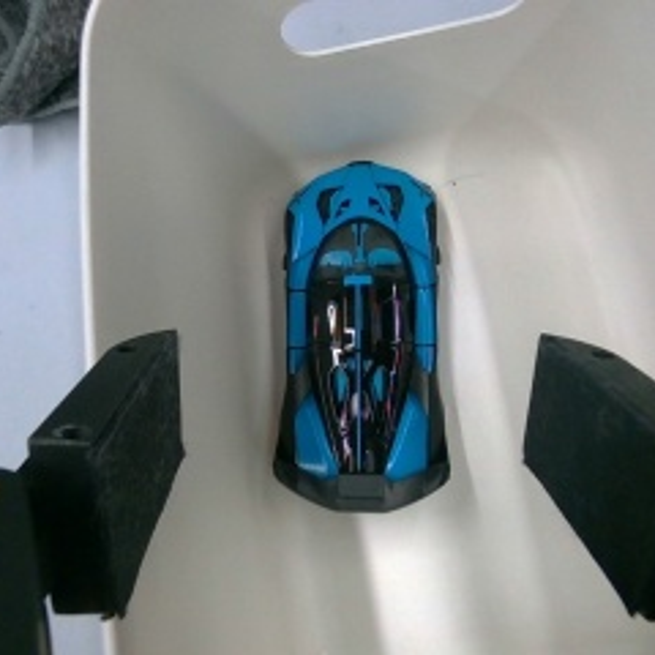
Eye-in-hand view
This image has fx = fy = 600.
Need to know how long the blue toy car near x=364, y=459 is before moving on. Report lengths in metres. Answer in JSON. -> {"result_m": 0.150}
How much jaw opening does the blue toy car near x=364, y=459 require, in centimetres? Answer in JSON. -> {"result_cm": 6.1}
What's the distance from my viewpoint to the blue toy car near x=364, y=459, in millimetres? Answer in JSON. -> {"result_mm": 230}
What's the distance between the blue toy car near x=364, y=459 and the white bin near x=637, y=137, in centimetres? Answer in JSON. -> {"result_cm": 17.3}
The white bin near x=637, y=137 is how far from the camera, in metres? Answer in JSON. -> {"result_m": 0.243}
